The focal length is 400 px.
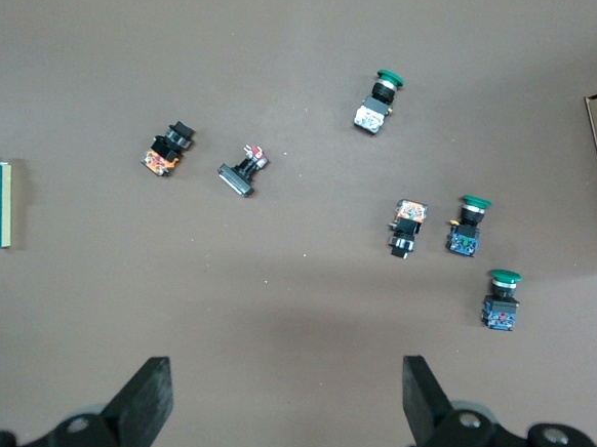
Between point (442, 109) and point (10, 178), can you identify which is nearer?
point (442, 109)

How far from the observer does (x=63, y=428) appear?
105mm

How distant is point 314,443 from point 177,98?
1.758 feet

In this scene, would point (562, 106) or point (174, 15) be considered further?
point (174, 15)

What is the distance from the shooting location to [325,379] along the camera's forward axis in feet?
1.88

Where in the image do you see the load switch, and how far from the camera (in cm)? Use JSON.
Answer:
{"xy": [165, 153], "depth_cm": 54.0}

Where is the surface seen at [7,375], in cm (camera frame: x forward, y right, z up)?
(61.7, -44.4, -23.3)

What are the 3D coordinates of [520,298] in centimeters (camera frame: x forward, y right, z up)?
(53.8, 31.0, -10.5)

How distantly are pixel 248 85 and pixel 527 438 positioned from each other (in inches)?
20.81

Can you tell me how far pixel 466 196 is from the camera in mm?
517

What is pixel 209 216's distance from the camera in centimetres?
56.9

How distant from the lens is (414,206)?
1.697 feet

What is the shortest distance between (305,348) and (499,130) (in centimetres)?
40.4

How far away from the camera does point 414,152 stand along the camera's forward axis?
53.6 centimetres

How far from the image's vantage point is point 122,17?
0.56 meters

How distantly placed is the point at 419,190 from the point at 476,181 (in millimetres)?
78

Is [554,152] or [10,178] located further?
[10,178]

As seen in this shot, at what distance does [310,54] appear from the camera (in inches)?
21.22
